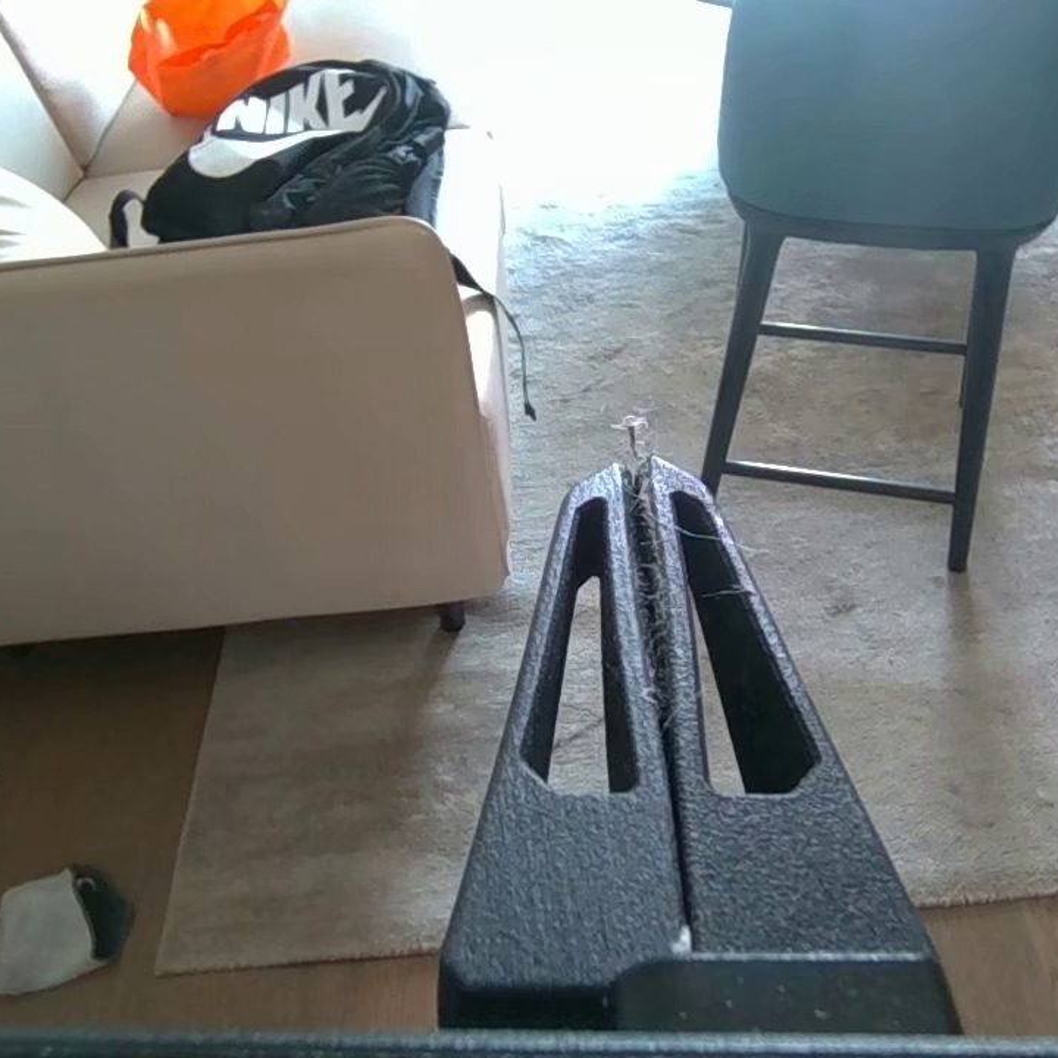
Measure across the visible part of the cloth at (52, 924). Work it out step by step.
Real size: about 12.3 cm
Opposite edges: (37, 879), (72, 980)
Apparent size = sqrt((72 - 37)^2 + (980 - 879)^2) = 107 px
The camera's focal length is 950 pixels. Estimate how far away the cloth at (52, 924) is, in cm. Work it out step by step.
Distance = focal length * real size / apparent size = 950 * 12.3 / 107 = 109.2 cm
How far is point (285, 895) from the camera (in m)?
1.116
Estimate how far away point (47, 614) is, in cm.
117.7
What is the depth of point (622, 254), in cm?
192.9
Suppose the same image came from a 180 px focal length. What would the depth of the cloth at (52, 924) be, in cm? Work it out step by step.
Distance = focal length * real size / apparent size = 180 * 12.3 / 107 = 20.7 cm
